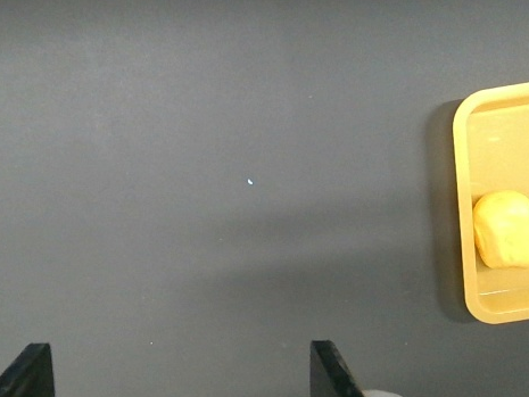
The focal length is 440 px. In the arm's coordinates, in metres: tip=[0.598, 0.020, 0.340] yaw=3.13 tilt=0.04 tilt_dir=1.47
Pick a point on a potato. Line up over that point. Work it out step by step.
Potato: pixel (507, 230)
Where the gripper would land: (202, 221)
Gap right in the image ≈ 0.324 m
Gap up in the image ≈ -0.009 m
Image right, in the arm's axes = (cos(yaw), sin(yaw)) = (cos(3.13), sin(3.13)) = (-1.000, 0.012)
Image up, in the arm's axes = (-sin(yaw), cos(yaw)) = (-0.012, -1.000)
Move = gap right * image right + gap up * image up = 0.324 * (-1.000, 0.012) + (-0.009) * (-0.012, -1.000) = (-0.324, 0.013) m
Target = tip + move = (0.598, 0.020) + (-0.324, 0.013) = (0.274, 0.033) m
Length of the move = sqrt((-0.324)^2 + 0.013^2) = 0.324 m
Lined up already (within 0.02 m)? 0.324 >= 0.02, so no
